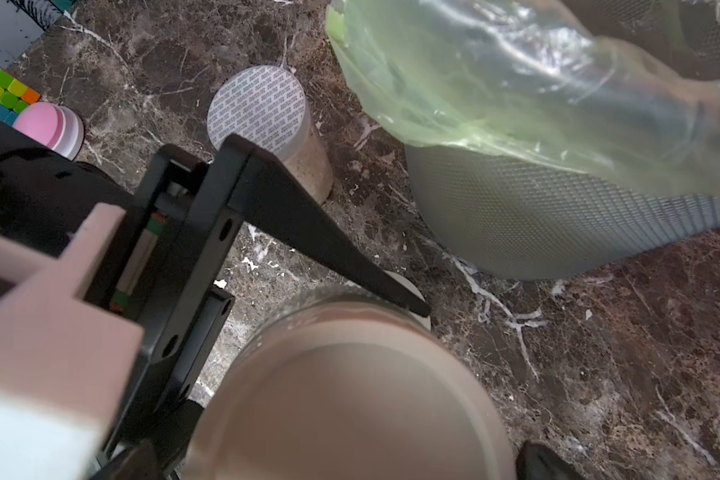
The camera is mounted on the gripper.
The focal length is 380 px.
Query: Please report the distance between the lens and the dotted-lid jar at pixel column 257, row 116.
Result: 299 millimetres
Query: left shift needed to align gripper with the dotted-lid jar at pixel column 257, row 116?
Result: Yes
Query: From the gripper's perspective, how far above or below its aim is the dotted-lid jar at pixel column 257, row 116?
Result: 41 millimetres up
